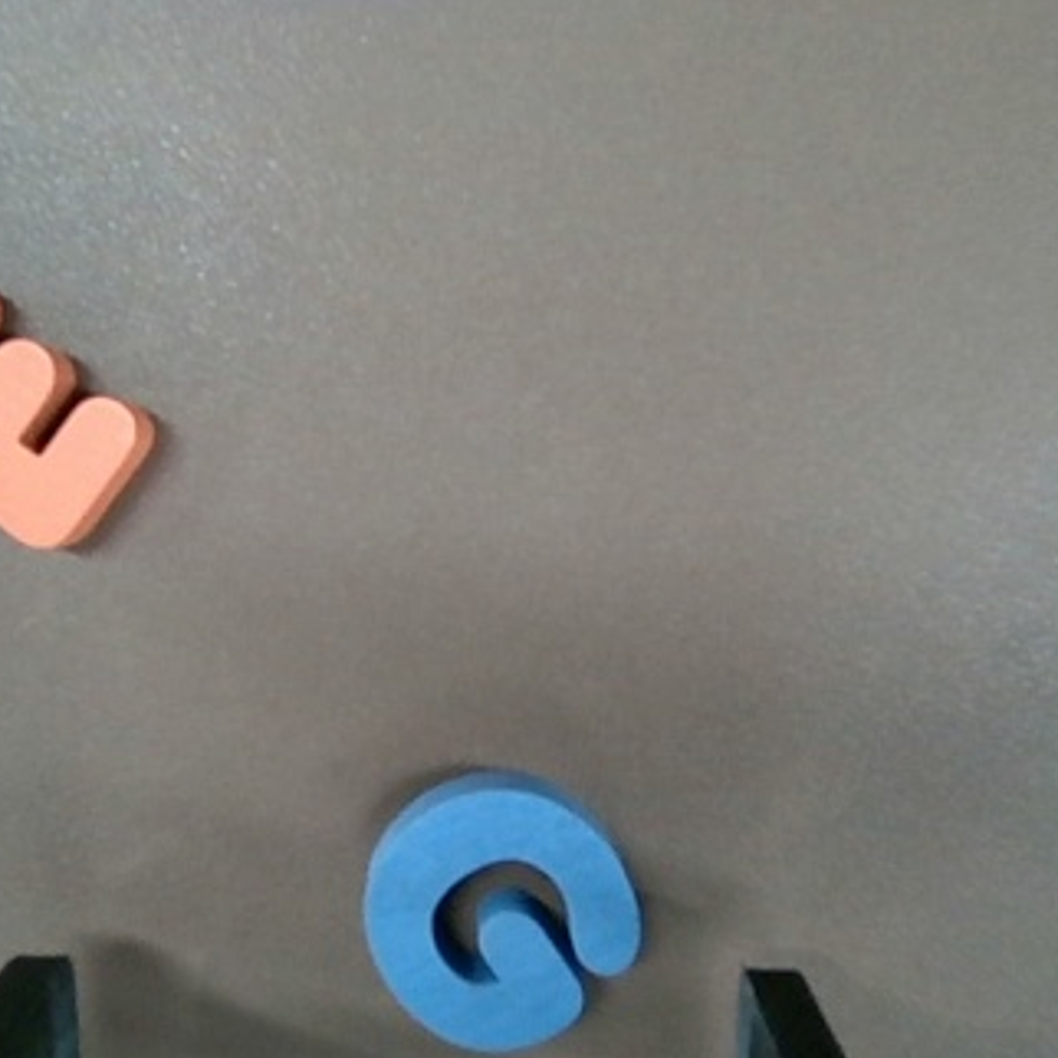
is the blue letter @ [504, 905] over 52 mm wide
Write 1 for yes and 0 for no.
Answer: 0
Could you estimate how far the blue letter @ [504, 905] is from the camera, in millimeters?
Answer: 153 mm
